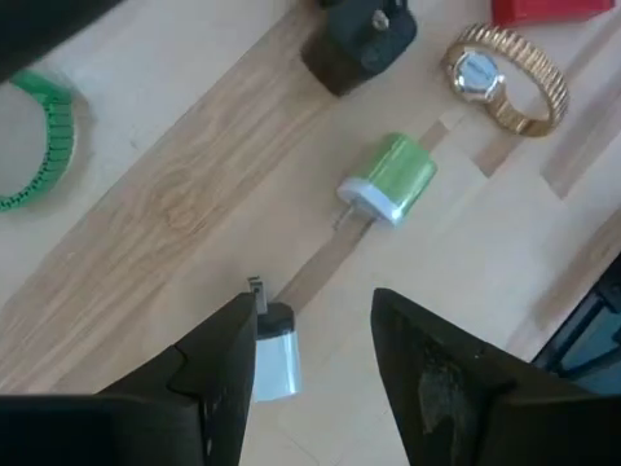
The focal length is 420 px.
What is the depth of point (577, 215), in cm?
24.1
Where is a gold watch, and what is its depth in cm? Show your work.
Location: (478, 79)
Edges: (457, 41), (561, 117)
Size in the image = √((561 - 457)² + (117 - 41)²) = 129 px
True size ≈ 6.0 cm
Depth = focal length · true size / size in the image = 420 · 6.0 / 129 = 19.5 cm
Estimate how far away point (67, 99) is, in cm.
16.1
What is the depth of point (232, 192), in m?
0.196
